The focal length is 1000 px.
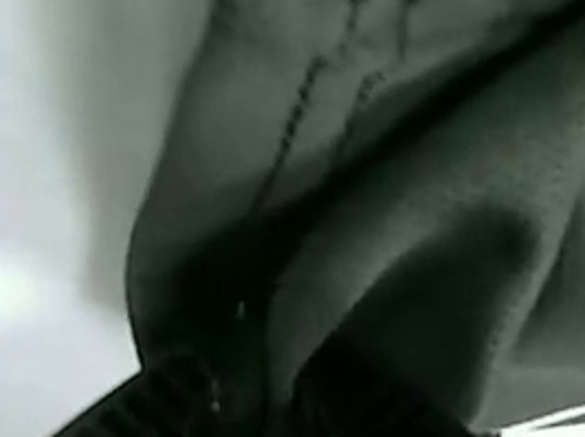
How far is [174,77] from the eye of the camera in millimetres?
112

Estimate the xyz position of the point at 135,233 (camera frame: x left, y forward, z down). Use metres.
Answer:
(0.020, 0.125, 0.002)

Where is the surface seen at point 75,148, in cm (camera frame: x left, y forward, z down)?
(2.5, 11.7, -0.8)

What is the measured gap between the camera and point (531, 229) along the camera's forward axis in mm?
119

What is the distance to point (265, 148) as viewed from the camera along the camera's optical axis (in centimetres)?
11.8

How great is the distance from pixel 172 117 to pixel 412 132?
0.029 m

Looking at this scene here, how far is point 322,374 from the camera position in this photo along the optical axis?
0.120m

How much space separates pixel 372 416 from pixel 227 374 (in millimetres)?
21

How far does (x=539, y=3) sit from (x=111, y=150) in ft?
0.171

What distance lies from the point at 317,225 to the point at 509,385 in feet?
0.126

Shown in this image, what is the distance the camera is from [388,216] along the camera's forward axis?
4.68 inches

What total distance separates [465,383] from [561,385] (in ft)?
0.070

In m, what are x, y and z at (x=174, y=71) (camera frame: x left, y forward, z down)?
(0.013, 0.112, -0.016)

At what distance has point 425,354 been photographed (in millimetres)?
129

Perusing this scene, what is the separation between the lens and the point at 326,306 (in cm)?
12.1

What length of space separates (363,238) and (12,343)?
0.165 ft

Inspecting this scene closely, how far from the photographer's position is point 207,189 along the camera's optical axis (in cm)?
12.1

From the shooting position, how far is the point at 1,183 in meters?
0.119
